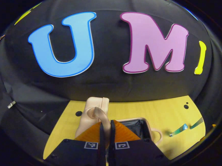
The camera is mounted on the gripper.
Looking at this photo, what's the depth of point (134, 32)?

Roughly 23.6 cm

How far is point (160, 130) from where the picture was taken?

Roughly 35.6 cm

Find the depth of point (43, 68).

Roughly 30.6 cm

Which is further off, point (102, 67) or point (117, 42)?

Point (102, 67)

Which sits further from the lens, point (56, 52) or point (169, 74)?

Point (169, 74)

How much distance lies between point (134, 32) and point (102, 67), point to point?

Roughly 20.7 cm

